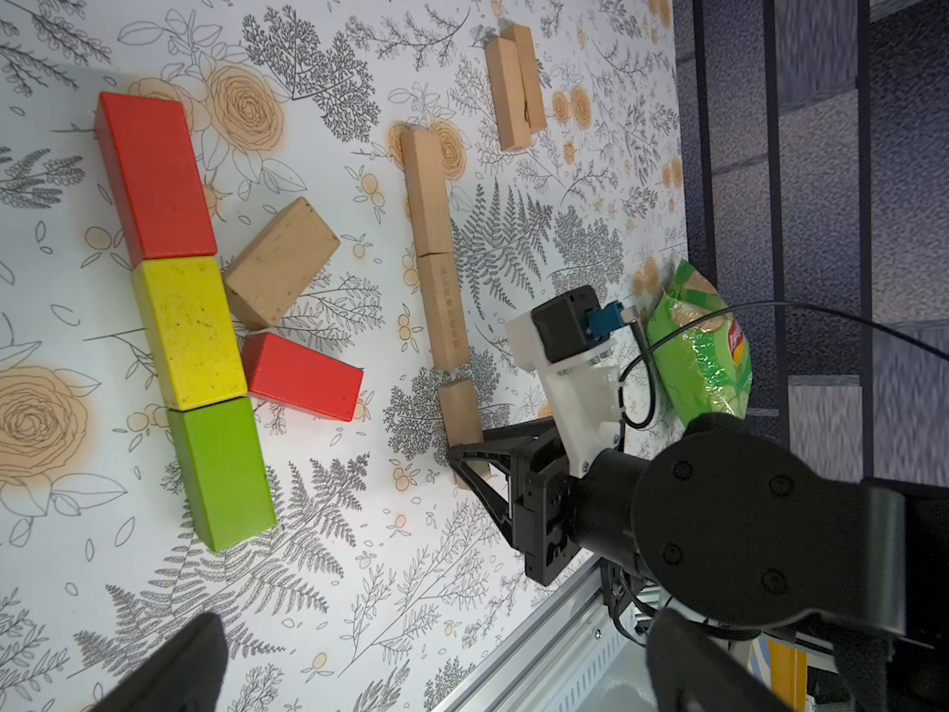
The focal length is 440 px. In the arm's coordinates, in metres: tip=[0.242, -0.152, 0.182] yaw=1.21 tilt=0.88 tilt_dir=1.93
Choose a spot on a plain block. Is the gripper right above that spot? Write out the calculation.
Plain block: pixel (279, 259)
Where the gripper would land: (227, 520)
Gap right in the picture ≈ 0.019 m
Gap up in the picture ≈ 0.114 m
Picture right, in the arm's axes = (cos(yaw), sin(yaw)) = (cos(1.21), sin(1.21)) = (0.353, 0.936)
Picture up, in the arm's axes = (-sin(yaw), cos(yaw)) = (-0.936, 0.353)
Move = gap right × picture right + gap up × picture up = 0.019 × (0.353, 0.936) + 0.114 × (-0.936, 0.353) = (-0.100, 0.058) m
Target = tip + move = (0.242, -0.152) + (-0.100, 0.058) = (0.142, -0.094) m
Distance to move = √((-0.100)² + 0.058²) = 0.116 m
Lined up (within 0.02 m)? 0.116 ≥ 0.02, so no
